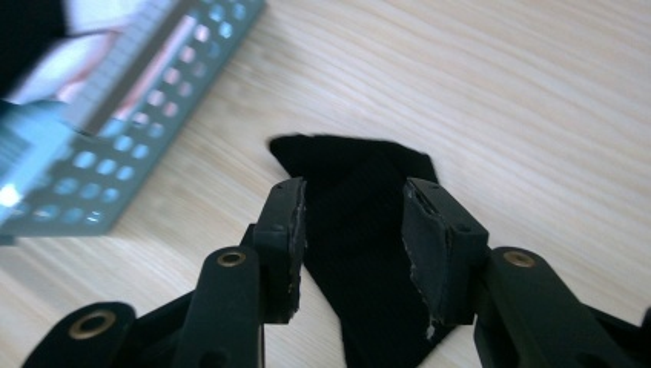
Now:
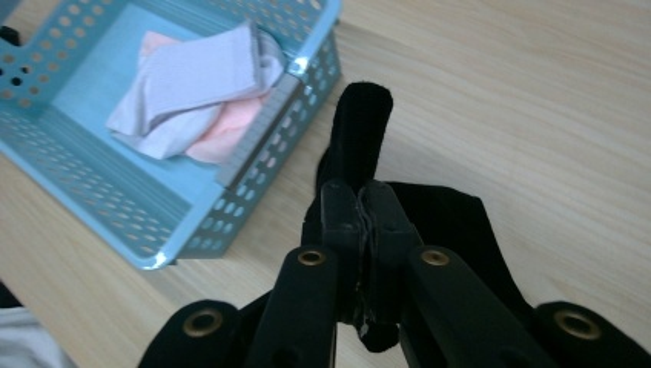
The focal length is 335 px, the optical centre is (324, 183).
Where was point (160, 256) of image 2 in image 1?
out of view
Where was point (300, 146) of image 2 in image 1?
[213, 92]
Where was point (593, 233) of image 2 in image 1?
[551, 195]
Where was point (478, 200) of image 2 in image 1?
[426, 157]
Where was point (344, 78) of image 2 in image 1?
[272, 12]
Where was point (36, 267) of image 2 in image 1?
out of view
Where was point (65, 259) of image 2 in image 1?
out of view
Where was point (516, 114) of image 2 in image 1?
[471, 57]
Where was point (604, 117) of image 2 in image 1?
[565, 63]
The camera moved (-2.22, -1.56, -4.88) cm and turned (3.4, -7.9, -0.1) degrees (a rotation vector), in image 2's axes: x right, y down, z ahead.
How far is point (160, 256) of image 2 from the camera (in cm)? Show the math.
Same point in image 1: out of view, so can't triangulate
Estimated depth: about 18.9 cm
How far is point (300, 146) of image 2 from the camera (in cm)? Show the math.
Same point in image 1: (213, 92)
Lens distortion: small
Without the rotation = (213, 92) rotated by (-3.4, 7.9, 0.1) degrees = (264, 116)
Parallax in x = 264 - 300 = -36 px
Pixels from centre = 264 - 324 = -60 px
Depth = (focal length * move right - pixels from centre * move ahead) / parallax = (335 * (-2.22) - (-60) * (-4.88)) / (-36) = (-743.7 - 292.8) / (-36) = -1036.5 / (-36) = 28.8 cm
